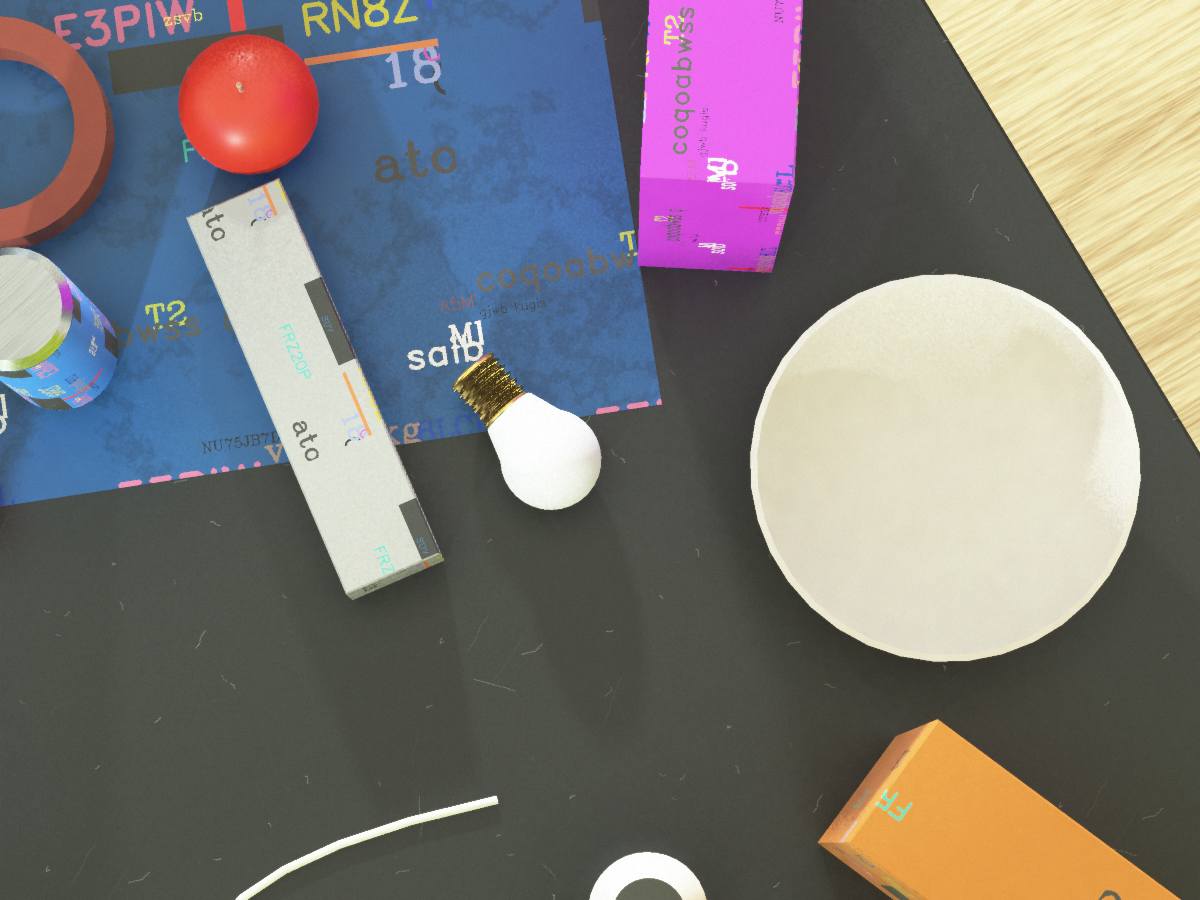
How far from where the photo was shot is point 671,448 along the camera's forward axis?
59.60 inches

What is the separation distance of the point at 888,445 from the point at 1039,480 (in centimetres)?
7.0

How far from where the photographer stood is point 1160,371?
2458 millimetres

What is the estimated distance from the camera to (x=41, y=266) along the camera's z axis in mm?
1390

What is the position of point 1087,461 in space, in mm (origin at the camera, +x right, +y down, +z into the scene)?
(220, 5, 1487)

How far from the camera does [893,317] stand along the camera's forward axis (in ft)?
4.883

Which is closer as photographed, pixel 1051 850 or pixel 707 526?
pixel 1051 850

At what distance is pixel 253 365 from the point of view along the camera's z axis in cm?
148.3

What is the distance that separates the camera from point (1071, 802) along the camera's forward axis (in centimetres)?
149.3

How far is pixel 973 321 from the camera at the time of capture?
1491mm

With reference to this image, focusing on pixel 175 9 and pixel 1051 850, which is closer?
pixel 1051 850

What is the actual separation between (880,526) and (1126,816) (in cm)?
17.2

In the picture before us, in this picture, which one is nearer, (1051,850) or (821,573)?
(1051,850)

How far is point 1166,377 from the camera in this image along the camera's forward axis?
2.458 meters

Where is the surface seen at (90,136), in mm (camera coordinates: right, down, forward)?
(-233, -143, 1508)

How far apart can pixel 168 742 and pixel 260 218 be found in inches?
9.51

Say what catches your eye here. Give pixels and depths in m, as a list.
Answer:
- box [315, 389]: 1.481 m
- bulb [532, 437]: 1.471 m

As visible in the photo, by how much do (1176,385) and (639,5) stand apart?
101.9 cm
